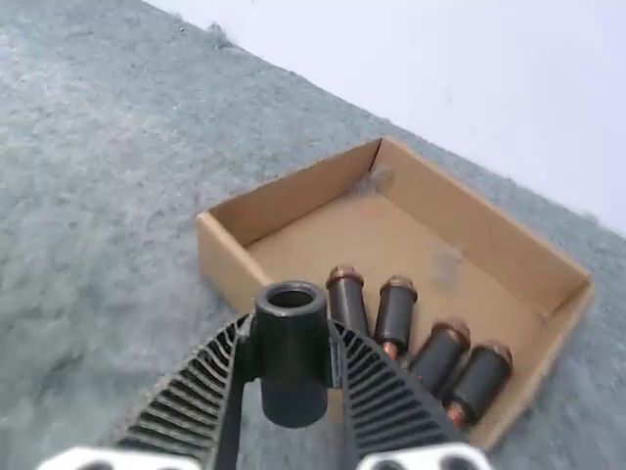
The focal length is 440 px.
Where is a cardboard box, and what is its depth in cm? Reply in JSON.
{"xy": [373, 208], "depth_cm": 30.9}
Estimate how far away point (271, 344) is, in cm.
11.6
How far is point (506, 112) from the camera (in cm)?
36.1
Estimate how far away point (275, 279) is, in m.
0.247
